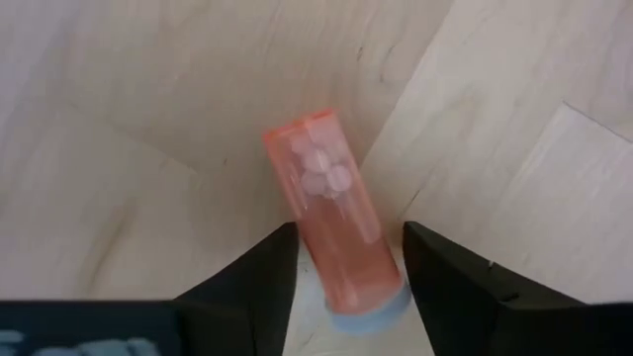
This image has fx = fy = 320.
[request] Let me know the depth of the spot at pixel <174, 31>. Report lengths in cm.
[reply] The depth of the spot at pixel <174, 31> is 9.2 cm.
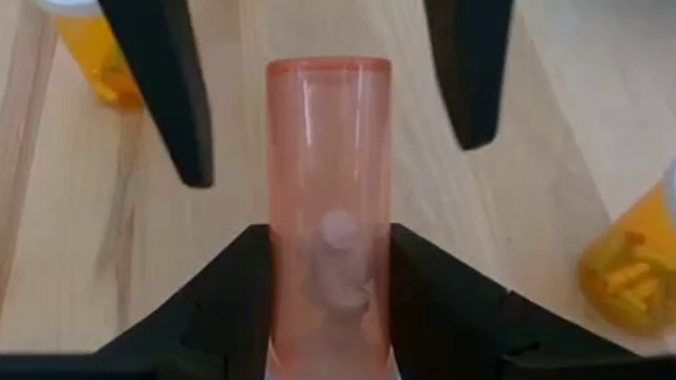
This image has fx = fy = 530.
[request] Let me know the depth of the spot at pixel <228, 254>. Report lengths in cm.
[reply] The depth of the spot at pixel <228, 254> is 8.8 cm.
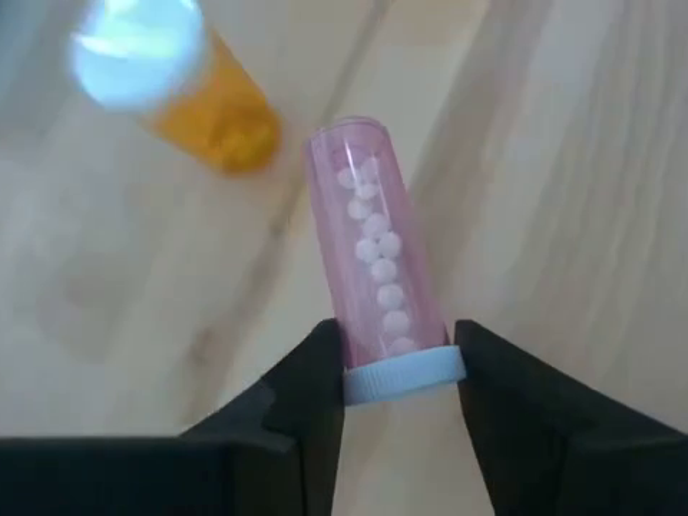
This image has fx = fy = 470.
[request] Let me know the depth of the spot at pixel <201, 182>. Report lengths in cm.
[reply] The depth of the spot at pixel <201, 182> is 20.6 cm.
